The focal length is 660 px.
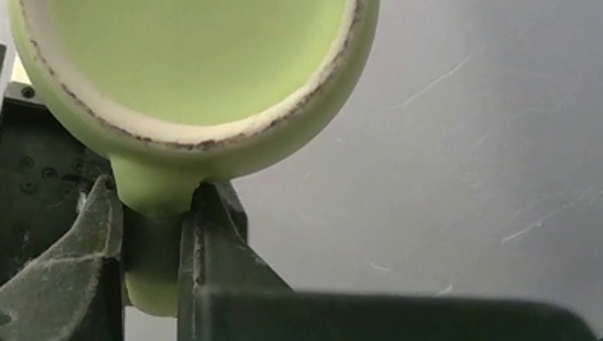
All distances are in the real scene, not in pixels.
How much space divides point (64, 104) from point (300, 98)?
1.46 inches

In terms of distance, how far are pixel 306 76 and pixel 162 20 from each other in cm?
2.5

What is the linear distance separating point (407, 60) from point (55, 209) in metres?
0.526

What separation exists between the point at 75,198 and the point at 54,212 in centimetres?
1.1

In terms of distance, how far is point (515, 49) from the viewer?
2.406 feet

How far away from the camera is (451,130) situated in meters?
0.735

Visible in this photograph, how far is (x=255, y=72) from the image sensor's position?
0.104m

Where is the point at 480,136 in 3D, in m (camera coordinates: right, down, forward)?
(0.187, -0.038, 0.741)

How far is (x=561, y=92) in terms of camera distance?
749 mm

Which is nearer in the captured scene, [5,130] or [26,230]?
[26,230]

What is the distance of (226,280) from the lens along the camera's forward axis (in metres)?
0.088

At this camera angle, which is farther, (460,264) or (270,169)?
(460,264)

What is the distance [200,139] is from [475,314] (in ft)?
0.239

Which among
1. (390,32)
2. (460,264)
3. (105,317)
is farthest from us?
(460,264)

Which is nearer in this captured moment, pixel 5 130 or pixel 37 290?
pixel 37 290

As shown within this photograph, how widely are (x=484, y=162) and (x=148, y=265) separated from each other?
2.163ft

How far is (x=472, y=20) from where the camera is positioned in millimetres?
721

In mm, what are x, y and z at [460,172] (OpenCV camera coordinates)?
(166, 1, 743)

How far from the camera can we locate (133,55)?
10.2 cm

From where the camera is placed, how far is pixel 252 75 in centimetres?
10.4

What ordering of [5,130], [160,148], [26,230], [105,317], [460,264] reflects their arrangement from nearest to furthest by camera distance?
[105,317] → [160,148] → [26,230] → [5,130] → [460,264]

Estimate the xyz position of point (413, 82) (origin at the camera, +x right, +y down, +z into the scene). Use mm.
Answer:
(115, -94, 720)

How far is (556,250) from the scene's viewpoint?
0.774 m
